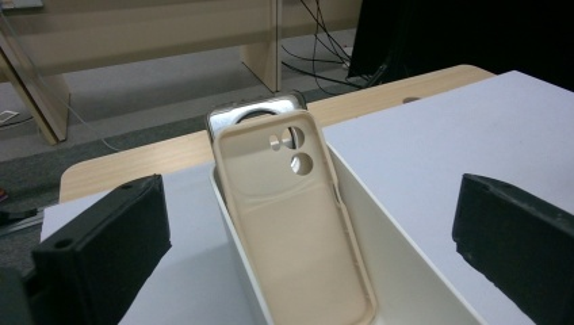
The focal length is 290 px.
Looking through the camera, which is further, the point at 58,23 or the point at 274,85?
the point at 274,85

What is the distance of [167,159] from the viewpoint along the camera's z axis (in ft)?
1.31

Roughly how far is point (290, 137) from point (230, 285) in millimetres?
135

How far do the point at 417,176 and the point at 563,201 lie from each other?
0.513 feet

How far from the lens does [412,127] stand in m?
0.43

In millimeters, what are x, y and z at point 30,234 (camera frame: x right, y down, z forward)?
(-919, 258, 1046)

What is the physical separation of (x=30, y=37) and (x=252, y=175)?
1.51 metres

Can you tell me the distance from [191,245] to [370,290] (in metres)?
0.16

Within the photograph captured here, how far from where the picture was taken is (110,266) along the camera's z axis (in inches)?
2.51

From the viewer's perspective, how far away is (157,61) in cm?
221.0

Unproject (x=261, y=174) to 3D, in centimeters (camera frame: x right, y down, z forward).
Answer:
(-1.8, 0.8, 21.2)

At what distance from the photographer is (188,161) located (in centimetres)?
39.7

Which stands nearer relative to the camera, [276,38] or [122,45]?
[122,45]

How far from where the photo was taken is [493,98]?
19.53 inches

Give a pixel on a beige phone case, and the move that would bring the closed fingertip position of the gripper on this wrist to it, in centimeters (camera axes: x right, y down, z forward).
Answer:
[298, 224], offset (-0.1, 3.7, 10.0)

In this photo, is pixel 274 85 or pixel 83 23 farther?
pixel 274 85

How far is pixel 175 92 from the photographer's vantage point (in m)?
1.86

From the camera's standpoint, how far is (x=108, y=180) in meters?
0.36
